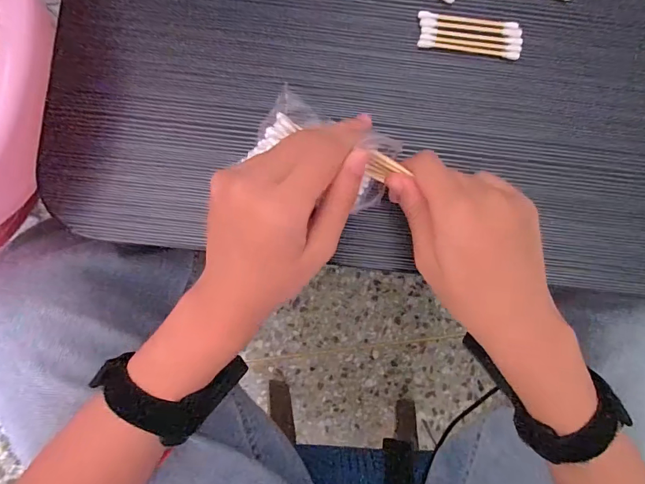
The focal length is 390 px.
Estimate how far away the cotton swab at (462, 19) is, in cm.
26.6
